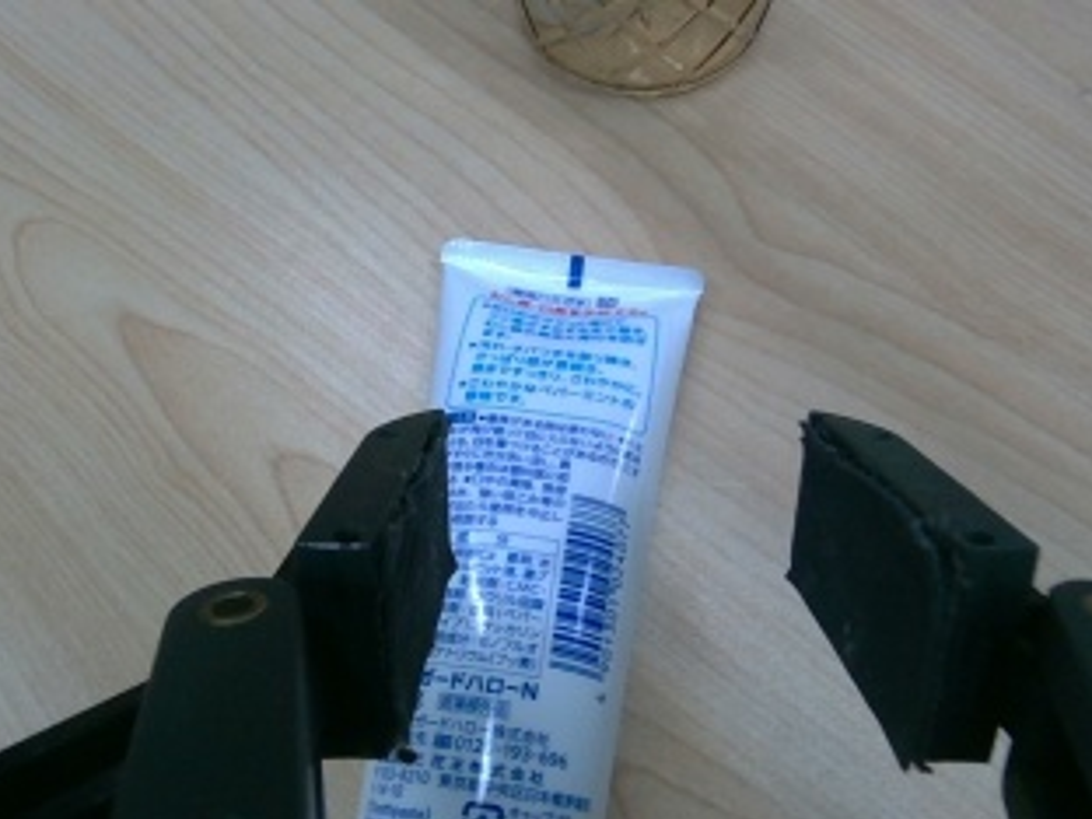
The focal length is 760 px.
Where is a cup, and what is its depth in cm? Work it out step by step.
Pixel: (649, 43)
Edge pixels: (537, 49), (743, 49)
Size in the image = 743 - 537 = 206 px
Physical size ≈ 5.5 cm
Depth = focal length * physical size / size in the image = 760 * 5.5 / 206 = 20.3 cm
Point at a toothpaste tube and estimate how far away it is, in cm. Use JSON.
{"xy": [561, 404], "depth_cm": 16.6}
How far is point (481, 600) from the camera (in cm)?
14.9
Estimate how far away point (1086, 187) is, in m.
0.194
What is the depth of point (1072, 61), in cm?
20.8
